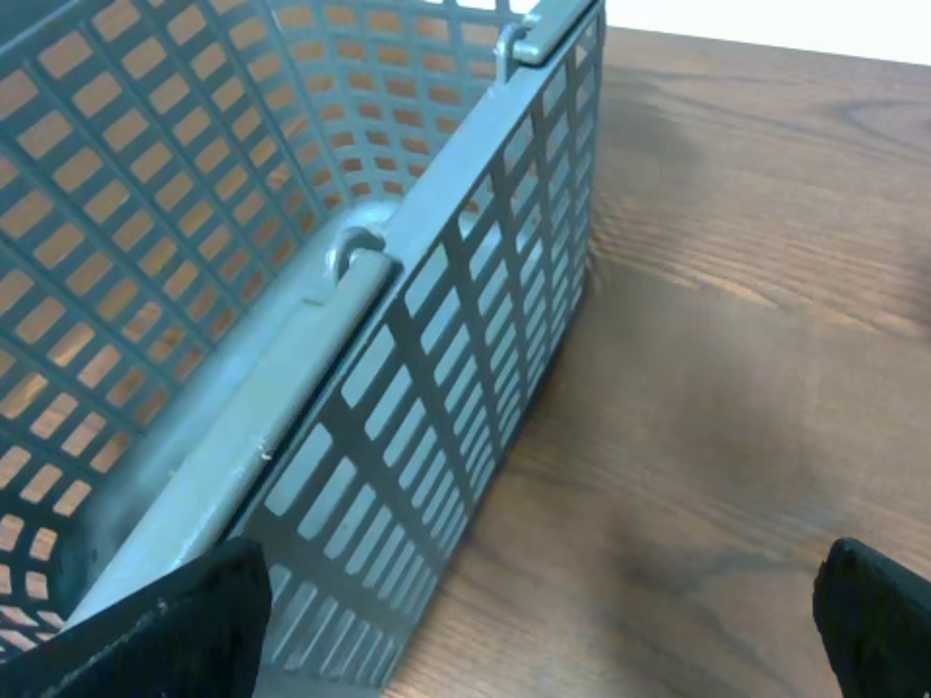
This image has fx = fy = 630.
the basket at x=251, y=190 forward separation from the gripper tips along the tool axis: 37.5 centimeters
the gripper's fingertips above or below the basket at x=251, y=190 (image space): below
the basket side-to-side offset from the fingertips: 20.2 centimeters left
